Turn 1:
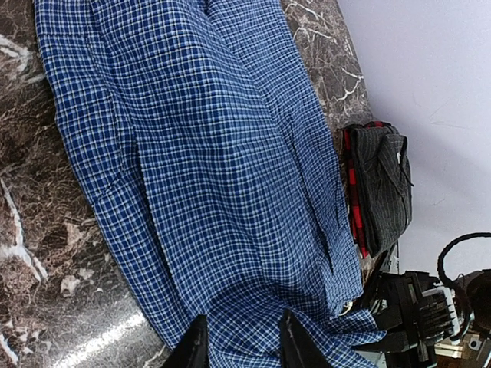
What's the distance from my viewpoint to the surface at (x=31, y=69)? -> 12.6 centimeters
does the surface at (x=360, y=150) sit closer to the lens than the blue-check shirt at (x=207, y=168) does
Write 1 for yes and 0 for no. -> 0
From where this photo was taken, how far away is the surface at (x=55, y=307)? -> 13.5 centimeters
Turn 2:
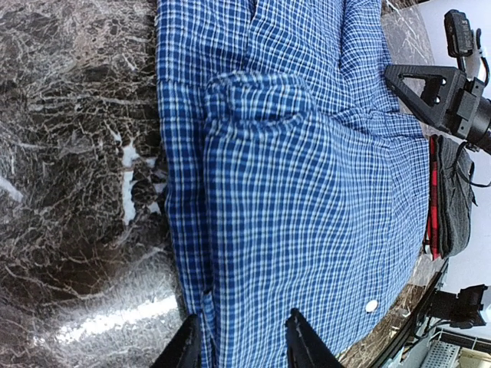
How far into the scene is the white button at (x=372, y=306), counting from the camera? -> 21.2 centimeters
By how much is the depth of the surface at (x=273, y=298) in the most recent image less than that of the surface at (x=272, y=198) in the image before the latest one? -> 7.3 centimeters
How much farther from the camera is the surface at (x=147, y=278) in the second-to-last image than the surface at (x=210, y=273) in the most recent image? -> 3.7 centimeters
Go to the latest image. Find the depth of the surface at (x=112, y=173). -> 11.5 centimeters
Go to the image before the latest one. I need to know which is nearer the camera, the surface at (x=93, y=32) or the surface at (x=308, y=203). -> The surface at (x=93, y=32)
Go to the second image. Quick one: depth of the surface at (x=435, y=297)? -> 43.3 centimeters
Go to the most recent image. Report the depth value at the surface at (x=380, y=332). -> 30.4 centimeters
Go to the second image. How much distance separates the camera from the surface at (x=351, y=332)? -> 19.7 centimeters
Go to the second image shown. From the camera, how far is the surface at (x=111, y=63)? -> 11.1 centimeters
